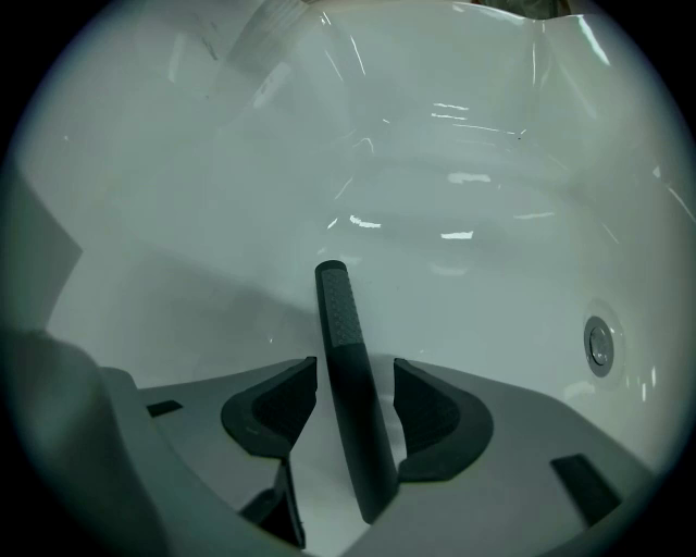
The range from the camera to the spot at (233,259) is 19.4 cm.
